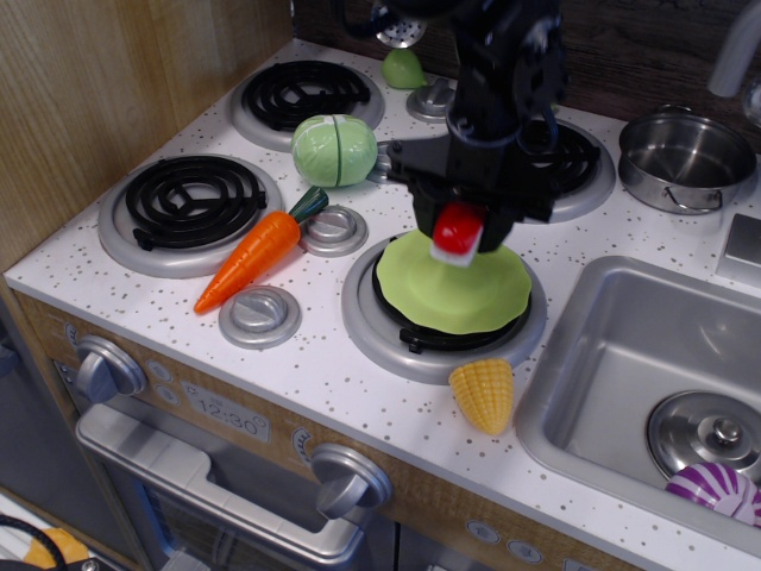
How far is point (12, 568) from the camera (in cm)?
26.2
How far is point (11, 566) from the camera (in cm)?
26.2
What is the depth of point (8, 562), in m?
0.263
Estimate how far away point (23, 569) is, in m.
0.261
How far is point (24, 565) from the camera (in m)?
0.262
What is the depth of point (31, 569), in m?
0.261
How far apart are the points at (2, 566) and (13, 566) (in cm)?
0.4
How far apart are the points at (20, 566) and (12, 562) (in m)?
0.004
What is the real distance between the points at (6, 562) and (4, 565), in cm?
0.1
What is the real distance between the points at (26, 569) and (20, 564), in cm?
0.3
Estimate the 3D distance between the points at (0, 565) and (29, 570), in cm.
1.1
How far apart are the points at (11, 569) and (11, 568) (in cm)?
0.0
